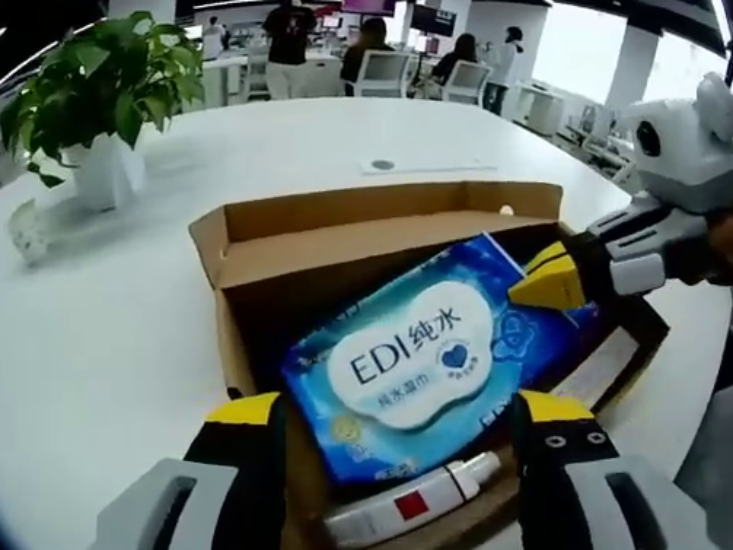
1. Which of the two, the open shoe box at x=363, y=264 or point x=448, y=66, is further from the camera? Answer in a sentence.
Of the two, the open shoe box at x=363, y=264 and point x=448, y=66, the farther is point x=448, y=66.
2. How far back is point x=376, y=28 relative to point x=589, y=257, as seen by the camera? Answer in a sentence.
Depth-wise, point x=376, y=28 exceeds point x=589, y=257 by 180.5 centimetres.
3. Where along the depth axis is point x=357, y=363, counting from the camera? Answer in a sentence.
Point x=357, y=363 is at a depth of 17.4 centimetres.
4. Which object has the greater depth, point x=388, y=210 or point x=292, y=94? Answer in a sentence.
Comparing point x=292, y=94 and point x=388, y=210, the more distant object is point x=292, y=94.
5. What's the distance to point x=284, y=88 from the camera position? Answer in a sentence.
Point x=284, y=88 sits 233.2 centimetres from the camera.
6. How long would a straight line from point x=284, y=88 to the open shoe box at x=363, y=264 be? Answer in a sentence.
A straight line from point x=284, y=88 to the open shoe box at x=363, y=264 would be 280.4 centimetres long.
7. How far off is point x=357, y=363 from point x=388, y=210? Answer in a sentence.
The estimated distance from point x=357, y=363 to point x=388, y=210 is 22.1 centimetres.
